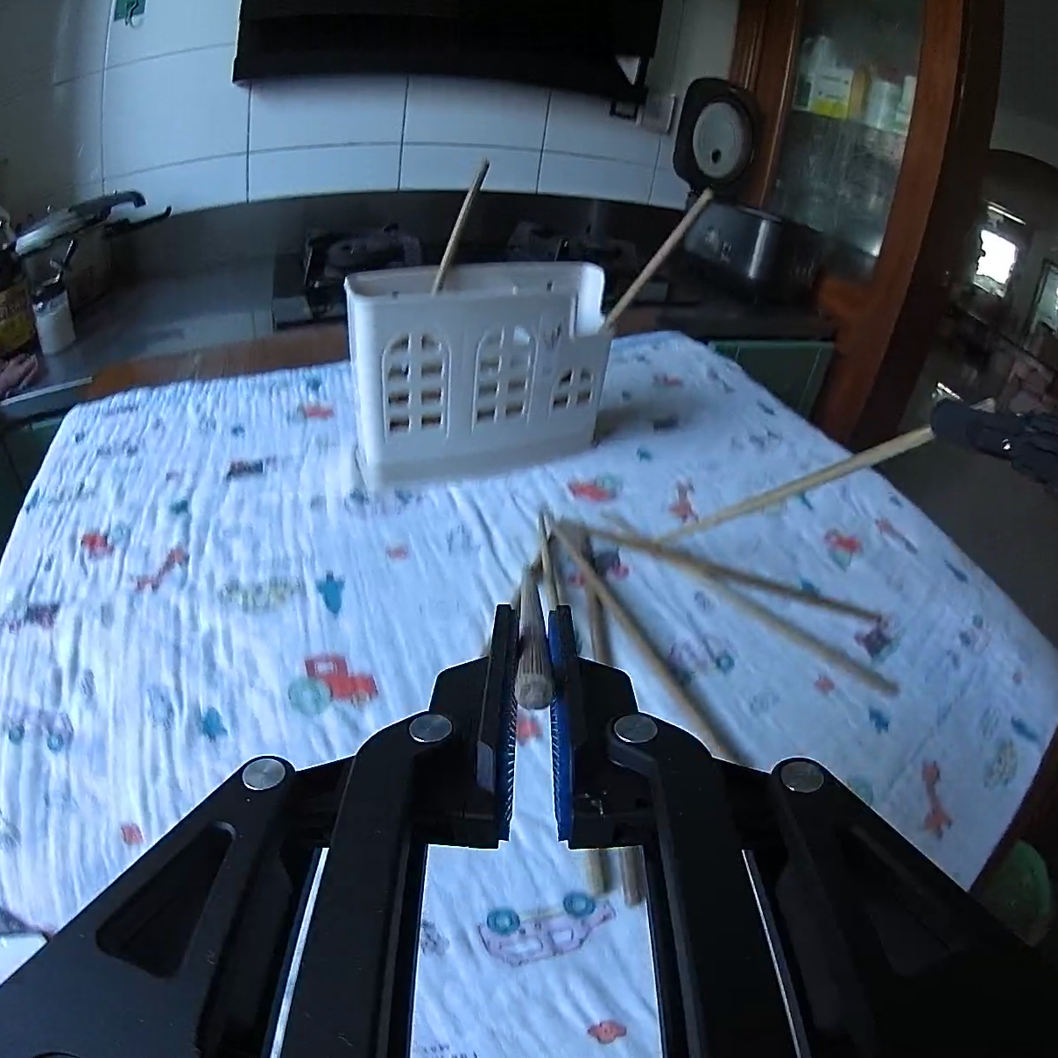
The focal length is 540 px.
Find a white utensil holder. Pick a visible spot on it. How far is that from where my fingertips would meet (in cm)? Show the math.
Where the fingertips would meet: at (534, 626), depth ≈ 13.1 cm
White utensil holder: at (471, 375), depth ≈ 35.6 cm
Ahead = object depth − fingertip depth = 35.6 − 13.1 = 22.5 cm
Right of the fingertips ≈ -4.2 cm
Down from the fingertips ≈ -10.9 cm
Straight-line distance = √(ahead² + right² + down²) = √(22.5² + (-4.2)² + (-10.9)²) = 25.4 cm
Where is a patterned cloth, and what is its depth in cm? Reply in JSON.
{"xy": [223, 621], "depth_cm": 26.8}
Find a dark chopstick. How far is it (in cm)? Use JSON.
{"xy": [532, 672], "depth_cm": 10.0}
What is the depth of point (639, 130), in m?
1.13
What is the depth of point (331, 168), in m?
0.93
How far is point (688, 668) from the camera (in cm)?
28.2
